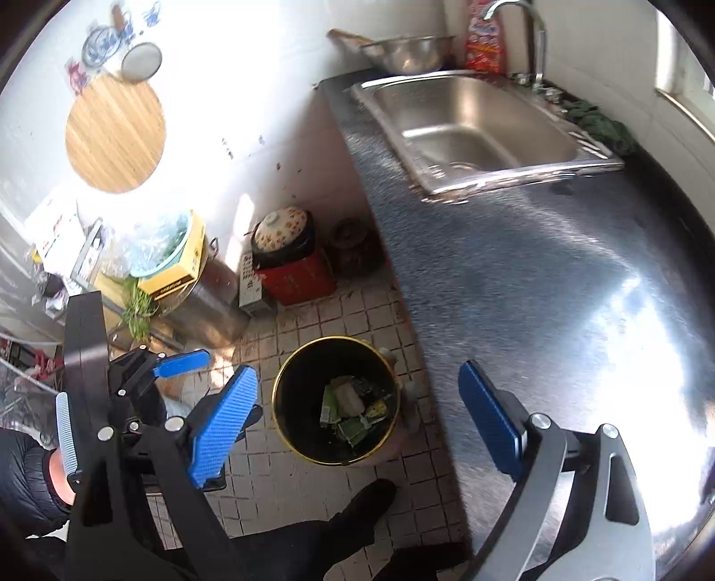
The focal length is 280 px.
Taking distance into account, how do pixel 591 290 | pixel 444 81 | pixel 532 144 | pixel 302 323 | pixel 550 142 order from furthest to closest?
pixel 302 323, pixel 444 81, pixel 532 144, pixel 550 142, pixel 591 290

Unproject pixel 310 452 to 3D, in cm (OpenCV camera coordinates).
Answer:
(-9.4, 30.5, 45.4)

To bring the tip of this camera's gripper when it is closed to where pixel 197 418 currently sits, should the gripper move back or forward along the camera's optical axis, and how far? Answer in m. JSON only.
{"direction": "back", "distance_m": 0.057}

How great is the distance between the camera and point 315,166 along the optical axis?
932mm

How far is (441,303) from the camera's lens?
0.743ft

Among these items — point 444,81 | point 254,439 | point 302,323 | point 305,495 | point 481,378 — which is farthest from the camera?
point 302,323

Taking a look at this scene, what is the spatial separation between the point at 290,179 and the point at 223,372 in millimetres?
872

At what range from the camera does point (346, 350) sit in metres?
0.56

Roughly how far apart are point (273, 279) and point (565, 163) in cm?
98.2

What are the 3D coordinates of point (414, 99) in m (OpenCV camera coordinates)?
(0.139, -0.491, 0.560)

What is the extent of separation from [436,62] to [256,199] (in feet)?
2.69

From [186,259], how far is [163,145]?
42.7 centimetres

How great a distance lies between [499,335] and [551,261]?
3.97 inches

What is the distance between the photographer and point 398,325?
1.05m

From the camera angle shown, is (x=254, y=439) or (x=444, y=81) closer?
(x=444, y=81)

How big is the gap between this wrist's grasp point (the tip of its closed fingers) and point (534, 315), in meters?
0.17

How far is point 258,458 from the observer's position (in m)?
0.87

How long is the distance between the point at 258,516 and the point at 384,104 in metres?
1.40

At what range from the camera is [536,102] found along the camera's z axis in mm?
369

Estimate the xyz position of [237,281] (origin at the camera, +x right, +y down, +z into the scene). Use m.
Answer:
(-0.540, -0.051, 1.131)

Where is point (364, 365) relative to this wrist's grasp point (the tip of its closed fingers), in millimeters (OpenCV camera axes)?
(10, 126, 468)

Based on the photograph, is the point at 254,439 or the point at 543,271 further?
the point at 254,439

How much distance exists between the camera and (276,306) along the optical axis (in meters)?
1.19

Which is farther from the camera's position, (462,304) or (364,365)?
(364,365)

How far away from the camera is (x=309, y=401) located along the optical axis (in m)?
0.61

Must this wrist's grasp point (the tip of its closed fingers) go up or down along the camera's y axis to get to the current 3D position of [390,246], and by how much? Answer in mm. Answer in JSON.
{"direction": "up", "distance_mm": 83}

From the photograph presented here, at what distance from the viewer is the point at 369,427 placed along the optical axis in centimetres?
58.8
